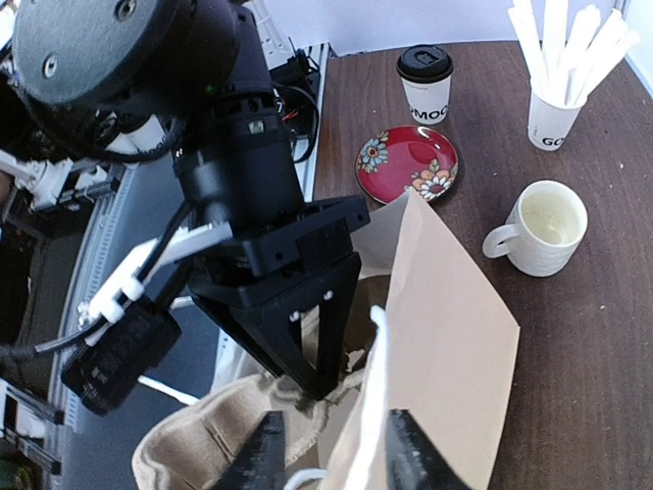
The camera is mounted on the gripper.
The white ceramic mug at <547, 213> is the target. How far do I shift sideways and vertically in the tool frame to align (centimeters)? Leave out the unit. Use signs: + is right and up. +27.8, -3.5
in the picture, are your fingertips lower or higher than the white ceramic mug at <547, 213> lower
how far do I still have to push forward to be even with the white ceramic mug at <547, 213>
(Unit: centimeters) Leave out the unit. 31.2
